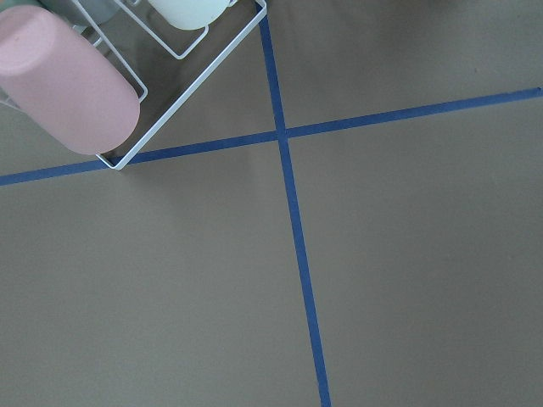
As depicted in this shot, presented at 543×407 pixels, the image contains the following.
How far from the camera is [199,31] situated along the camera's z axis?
1.326ft

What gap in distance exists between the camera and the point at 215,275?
15.66 inches

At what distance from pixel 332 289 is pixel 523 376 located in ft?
0.682

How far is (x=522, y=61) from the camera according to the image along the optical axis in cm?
39.8

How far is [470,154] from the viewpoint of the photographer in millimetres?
396

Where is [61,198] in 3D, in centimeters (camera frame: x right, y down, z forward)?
(-21.5, -0.7, 40.3)

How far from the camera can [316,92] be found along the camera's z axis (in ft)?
1.318

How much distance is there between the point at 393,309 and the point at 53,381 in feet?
1.148

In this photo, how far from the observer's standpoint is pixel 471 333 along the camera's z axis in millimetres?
391

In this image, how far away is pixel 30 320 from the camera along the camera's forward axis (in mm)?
400

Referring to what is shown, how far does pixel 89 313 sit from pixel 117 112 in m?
0.211

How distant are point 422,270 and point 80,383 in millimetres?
362

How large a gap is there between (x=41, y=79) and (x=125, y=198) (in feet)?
0.546

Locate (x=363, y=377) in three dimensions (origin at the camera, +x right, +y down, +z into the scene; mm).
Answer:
(91, 171, 392)

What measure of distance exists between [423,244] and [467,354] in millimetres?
117

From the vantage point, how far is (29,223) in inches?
15.86

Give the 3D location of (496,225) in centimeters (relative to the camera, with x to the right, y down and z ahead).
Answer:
(22.4, 1.9, 39.4)

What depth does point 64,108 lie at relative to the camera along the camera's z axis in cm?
27.9
